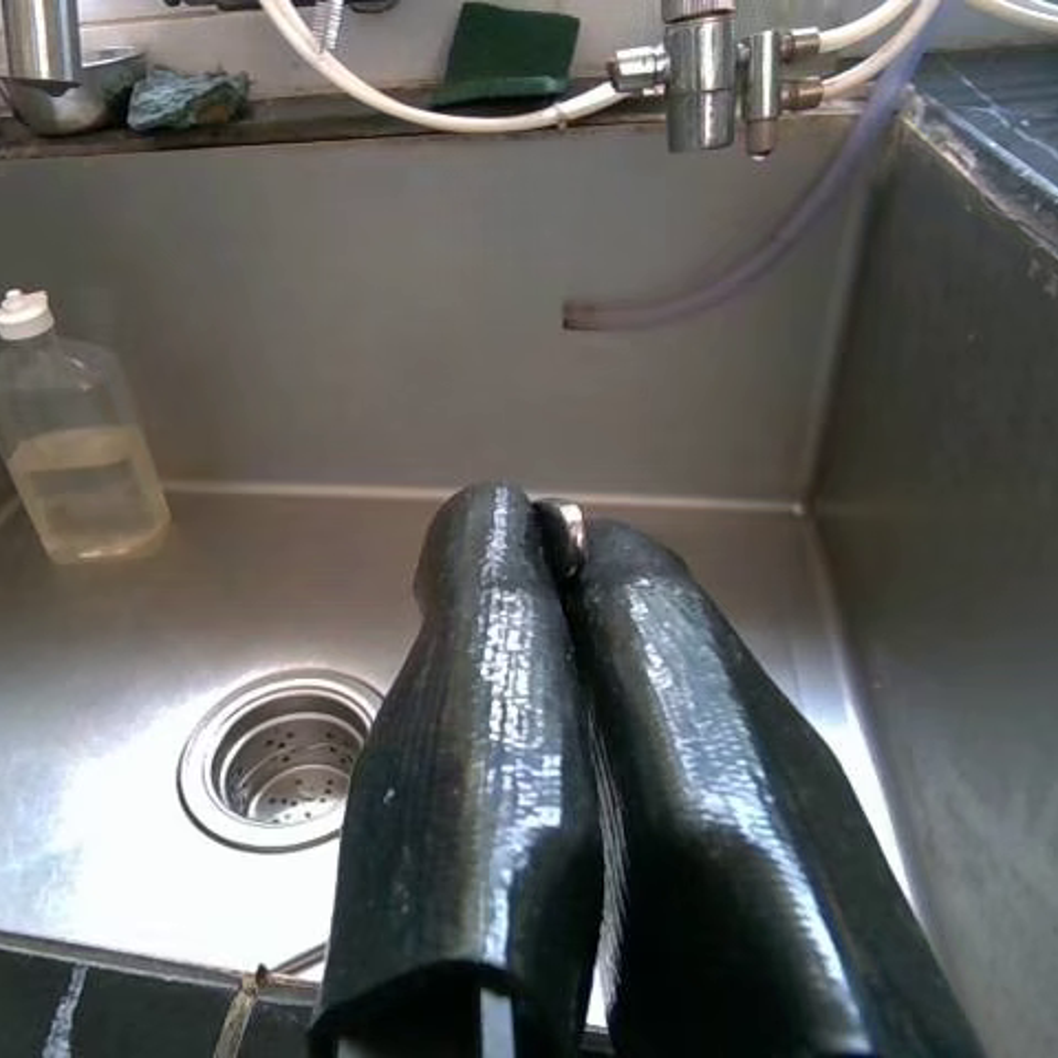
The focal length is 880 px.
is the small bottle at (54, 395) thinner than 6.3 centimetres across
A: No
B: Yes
A
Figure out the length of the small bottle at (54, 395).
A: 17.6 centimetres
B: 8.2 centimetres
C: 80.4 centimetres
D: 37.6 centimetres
A
